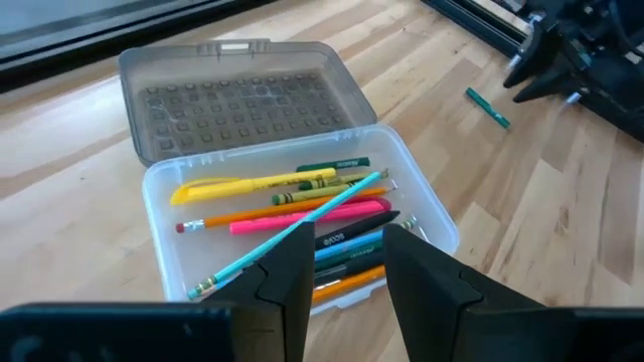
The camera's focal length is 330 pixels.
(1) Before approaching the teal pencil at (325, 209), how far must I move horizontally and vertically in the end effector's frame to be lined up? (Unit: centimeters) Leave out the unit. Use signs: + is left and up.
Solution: (0.9, -5.8)
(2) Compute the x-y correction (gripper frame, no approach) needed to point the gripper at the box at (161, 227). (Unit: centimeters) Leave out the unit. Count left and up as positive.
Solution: (13.4, -6.0)
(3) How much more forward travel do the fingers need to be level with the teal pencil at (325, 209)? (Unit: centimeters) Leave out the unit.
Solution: 15.4
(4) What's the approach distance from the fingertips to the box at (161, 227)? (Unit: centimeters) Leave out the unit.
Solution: 12.3
